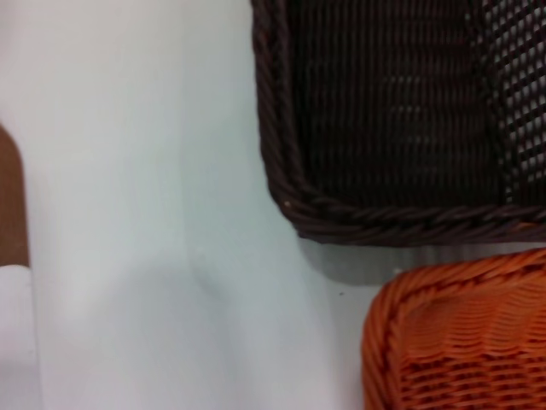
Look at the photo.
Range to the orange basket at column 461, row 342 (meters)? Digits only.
0.29

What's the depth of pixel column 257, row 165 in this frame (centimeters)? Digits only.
31

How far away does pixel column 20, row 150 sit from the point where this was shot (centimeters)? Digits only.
30

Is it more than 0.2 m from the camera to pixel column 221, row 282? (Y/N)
Y

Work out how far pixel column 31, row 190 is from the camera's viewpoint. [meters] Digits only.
0.29

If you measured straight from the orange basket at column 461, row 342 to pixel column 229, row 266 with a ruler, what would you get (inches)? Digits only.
5

